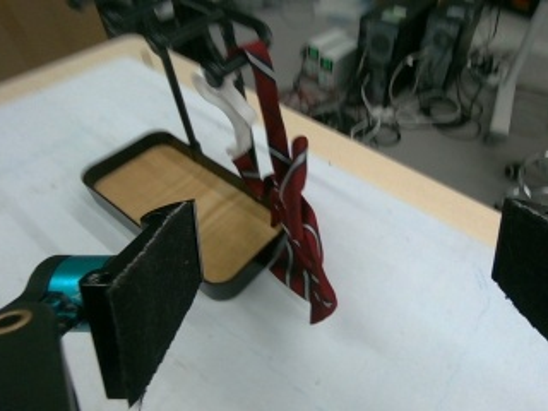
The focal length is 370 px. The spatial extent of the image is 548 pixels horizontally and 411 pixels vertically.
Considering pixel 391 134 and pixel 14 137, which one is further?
pixel 391 134

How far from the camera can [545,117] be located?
4.840 feet

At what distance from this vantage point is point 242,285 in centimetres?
30.5

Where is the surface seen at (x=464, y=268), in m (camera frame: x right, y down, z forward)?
(0.167, 0.055, 0.312)

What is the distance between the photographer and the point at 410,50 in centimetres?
148.1

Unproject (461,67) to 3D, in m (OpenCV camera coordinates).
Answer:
(0.859, -0.633, 1.626)

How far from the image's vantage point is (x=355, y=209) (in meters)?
0.363

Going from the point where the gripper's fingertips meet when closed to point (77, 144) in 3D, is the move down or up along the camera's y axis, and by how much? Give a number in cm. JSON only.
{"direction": "up", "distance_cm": 7.7}

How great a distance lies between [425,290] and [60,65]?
62.7 centimetres

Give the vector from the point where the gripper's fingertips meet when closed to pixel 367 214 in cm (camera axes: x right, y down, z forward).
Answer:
(7.2, 0.3, 24.7)

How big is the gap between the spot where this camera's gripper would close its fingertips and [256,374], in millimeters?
196

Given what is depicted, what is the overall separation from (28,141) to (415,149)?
4.099 feet

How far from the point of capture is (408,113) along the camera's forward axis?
1.515 meters

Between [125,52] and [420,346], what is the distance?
2.024ft

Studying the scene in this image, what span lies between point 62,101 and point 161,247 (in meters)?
0.519

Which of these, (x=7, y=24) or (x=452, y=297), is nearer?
(x=452, y=297)

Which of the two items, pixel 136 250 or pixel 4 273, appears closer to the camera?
pixel 136 250

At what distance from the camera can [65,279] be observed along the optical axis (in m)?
0.076

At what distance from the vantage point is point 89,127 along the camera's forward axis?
1.549 feet

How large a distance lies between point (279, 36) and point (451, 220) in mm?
1963

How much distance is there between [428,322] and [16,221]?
0.385 m

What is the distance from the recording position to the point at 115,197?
37.8 cm

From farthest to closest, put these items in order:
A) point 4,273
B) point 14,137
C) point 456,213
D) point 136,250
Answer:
point 14,137, point 456,213, point 4,273, point 136,250

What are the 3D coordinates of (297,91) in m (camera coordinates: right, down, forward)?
(0.107, -0.515, 1.681)

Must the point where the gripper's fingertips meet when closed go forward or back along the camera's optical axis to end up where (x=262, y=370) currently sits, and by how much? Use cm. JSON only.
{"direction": "forward", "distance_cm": 15.7}

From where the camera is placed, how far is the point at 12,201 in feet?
1.294

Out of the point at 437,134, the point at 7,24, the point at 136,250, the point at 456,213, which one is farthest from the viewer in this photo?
the point at 7,24
